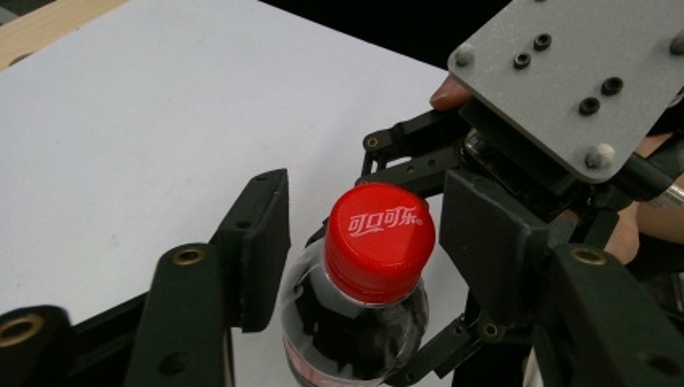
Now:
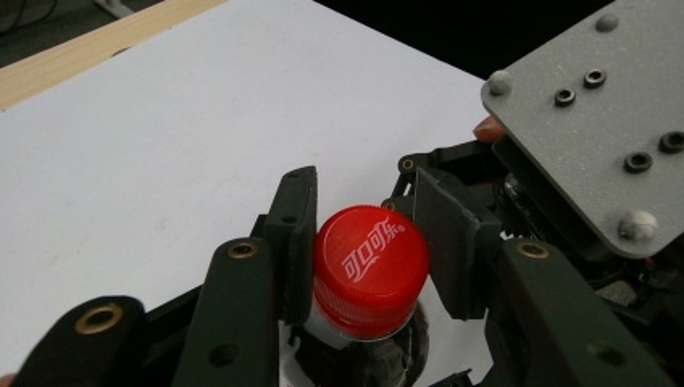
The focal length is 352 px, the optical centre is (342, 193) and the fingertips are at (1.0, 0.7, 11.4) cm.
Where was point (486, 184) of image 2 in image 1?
[447, 148]
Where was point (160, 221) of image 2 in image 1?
[111, 236]
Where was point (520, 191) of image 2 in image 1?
[480, 148]
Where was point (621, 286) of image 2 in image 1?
[567, 213]
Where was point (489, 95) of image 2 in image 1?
[456, 67]
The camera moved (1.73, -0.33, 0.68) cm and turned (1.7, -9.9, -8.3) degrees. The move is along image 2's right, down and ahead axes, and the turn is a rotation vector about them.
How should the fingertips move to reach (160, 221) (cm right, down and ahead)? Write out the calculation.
In image 1: (111, 236)
Lens distortion: small
Without the rotation = (111, 236) rotated by (-1.7, 9.9, 8.3) degrees = (185, 216)
Parallax in x = 185 - 160 = 25 px
Pixels from centre = 185 - 342 = -157 px
Depth = (focal length · move right - pixels from centre · move ahead) / parallax = (352 · 1.73 - (-157) · 0.68) / 25 = (608.96 - (-106.76)) / 25 = 715.72 / 25 = 28.6 cm
Right of the camera = (x - centre x) · depth / focal length = (160 - 342) · 28.6 / 352 = -14.8 cm
Down from the camera = (y - centre y) · depth / focal length = (221 - 193) · 28.6 / 352 = 2.3 cm
From the fingertips = (right, down, depth) - fingertips = (-14.8, 2.3, 28.6) - (1.0, 0.7, 11.4) = (-15.8, 1.6, 17.2) cm
Between the fingers? no
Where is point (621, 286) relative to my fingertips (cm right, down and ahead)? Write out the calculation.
In image 1: (567, 213)
Lens distortion: small
Without the rotation = (567, 213) rotated by (-1.7, 9.9, 8.3) degrees = (658, 269)
Parallax in x = 658 - 621 = 37 px
Pixels from centre = 658 - 342 = 316 px
Depth = (focal length · move right - pixels from centre · move ahead) / parallax = (352 · 1.73 - 316 · 0.68) / 37 = (608.96 - 214.88) / 37 = 394.08 / 37 = 10.7 cm
Right of the camera = (x - centre x) · depth / focal length = (621 - 342) · 10.7 / 352 = 8.5 cm
Down from the camera = (y - centre y) · depth / focal length = (286 - 193) · 10.7 / 352 = 2.8 cm
From the fingertips = (right, down, depth) - fingertips = (8.5, 2.8, 10.7) - (1.0, 0.7, 11.4) = (7.5, 2.1, -0.7) cm
Between the fingers? no
